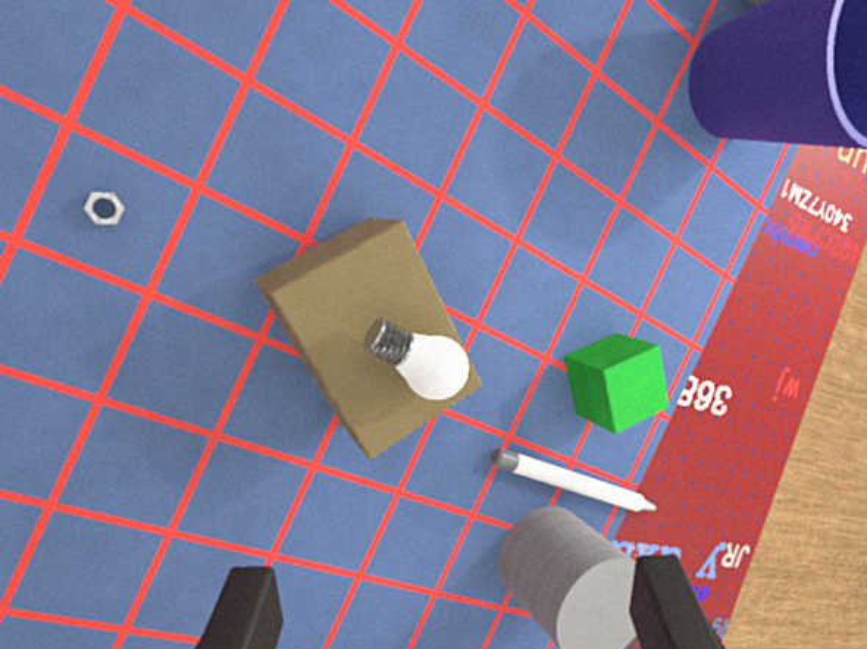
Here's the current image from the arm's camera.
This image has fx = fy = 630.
| sideways move to the bulb (inches; use signs: + is left) | 0.4 |
| sideways offset of the cup from fingertips (inches; use signs: + is left) | -5.1 |
| end effector to the block near (617, 382) axial (inches) | 5.7 |
| left-right and up-down from the gripper's centerline to the box near (341, 316) (inches; count left and up as positive) | 1.4, 0.7 |
| gap fingertips the cylinder (inches) | 5.9 |
